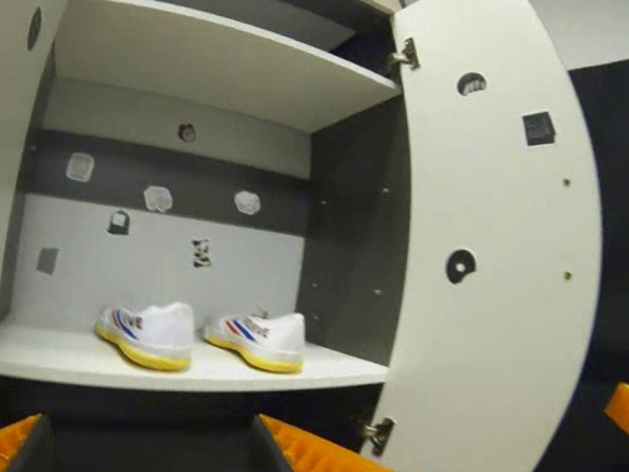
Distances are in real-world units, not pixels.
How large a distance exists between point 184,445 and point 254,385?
255 mm

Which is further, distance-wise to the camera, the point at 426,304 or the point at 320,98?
the point at 320,98

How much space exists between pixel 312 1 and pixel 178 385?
25.03 inches

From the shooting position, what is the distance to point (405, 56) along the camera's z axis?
0.537m

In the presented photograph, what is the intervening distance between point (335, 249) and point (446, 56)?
373 millimetres

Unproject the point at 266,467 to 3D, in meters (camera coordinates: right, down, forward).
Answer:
(-0.008, 0.088, 0.115)

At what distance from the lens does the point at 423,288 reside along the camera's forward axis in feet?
1.530

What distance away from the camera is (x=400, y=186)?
53.7cm

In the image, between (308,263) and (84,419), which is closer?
(84,419)

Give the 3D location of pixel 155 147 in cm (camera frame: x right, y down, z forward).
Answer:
(-24.2, -16.2, 57.4)

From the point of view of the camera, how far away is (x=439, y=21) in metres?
0.476

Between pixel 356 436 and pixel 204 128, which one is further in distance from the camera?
pixel 204 128

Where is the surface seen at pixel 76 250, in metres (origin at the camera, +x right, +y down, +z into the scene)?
(-0.341, 0.023, 0.498)

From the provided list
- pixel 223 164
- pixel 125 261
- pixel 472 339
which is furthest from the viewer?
pixel 223 164

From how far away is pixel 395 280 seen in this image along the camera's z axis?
1.687 ft

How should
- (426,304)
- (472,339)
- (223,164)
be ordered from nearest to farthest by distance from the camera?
(472,339) < (426,304) < (223,164)

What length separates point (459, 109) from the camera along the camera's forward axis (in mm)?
453

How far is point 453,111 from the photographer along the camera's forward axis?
461mm

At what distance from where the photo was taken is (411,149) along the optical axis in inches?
20.68

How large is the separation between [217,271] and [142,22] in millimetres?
440

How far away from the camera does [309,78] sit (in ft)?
1.792

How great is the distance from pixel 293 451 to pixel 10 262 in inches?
18.70

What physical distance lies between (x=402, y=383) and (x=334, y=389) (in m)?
0.138
